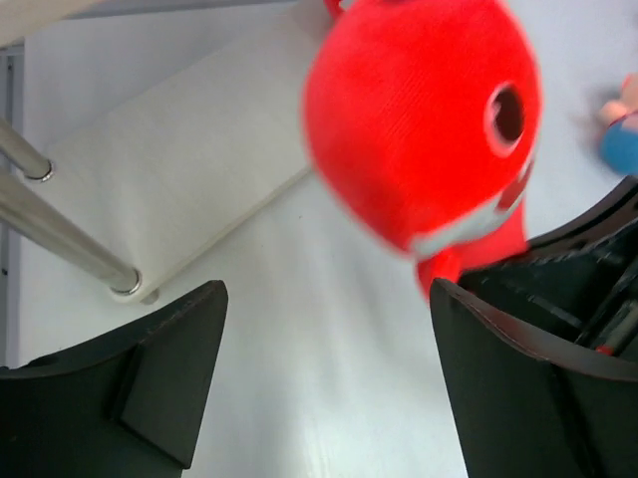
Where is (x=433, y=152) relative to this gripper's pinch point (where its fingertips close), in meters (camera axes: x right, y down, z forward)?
(0.044, -0.055, 0.009)

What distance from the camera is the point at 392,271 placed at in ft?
1.553

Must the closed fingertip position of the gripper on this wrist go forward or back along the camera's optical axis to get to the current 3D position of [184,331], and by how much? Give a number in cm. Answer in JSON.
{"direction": "back", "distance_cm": 4.1}

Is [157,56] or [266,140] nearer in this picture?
[266,140]

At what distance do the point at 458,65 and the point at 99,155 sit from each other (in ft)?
1.319

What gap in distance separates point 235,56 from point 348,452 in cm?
48.1

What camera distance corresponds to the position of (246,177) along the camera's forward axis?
16.83 inches

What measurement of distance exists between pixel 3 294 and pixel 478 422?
532 millimetres

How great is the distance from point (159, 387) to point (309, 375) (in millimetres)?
348

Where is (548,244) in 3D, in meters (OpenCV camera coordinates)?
(0.131, 0.003, 0.226)

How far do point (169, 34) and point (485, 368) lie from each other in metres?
0.640

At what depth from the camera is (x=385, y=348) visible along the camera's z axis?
441mm

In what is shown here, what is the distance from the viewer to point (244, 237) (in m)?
0.471

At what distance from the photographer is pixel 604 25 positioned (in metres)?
0.673

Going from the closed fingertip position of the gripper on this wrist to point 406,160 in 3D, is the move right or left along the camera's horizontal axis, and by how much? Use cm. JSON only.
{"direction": "right", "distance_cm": 3.3}

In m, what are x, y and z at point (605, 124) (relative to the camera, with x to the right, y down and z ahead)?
(0.431, -0.176, 0.590)

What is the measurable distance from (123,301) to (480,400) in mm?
357

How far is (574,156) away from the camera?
0.562 m

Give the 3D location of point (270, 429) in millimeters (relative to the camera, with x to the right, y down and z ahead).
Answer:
(-55, 197, 400)

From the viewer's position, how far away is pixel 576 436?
0.062m

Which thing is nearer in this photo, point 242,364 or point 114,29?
point 242,364

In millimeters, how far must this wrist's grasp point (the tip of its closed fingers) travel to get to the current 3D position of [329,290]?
311

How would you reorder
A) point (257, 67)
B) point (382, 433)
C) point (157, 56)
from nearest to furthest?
1. point (382, 433)
2. point (257, 67)
3. point (157, 56)

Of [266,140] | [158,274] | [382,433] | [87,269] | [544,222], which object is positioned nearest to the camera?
[87,269]

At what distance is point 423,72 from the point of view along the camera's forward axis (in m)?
0.153

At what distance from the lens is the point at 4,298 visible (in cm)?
44.0

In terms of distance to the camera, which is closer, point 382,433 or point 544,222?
point 382,433
